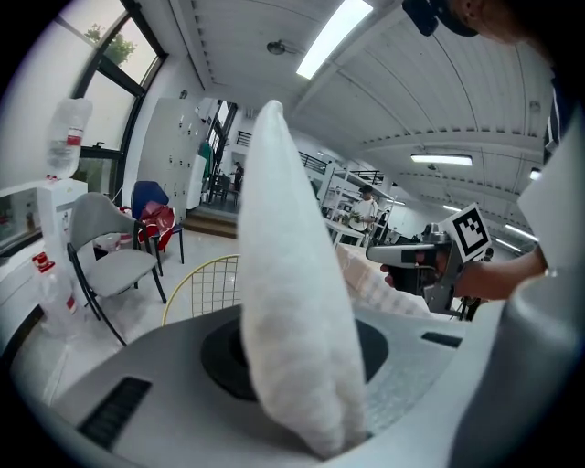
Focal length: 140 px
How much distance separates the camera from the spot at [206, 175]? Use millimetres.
2835
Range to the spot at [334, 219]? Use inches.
119.7
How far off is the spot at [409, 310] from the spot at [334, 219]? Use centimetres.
271.9
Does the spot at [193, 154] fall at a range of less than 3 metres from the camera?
yes
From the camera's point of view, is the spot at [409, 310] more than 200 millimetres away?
yes
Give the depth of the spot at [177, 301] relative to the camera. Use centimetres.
93.2
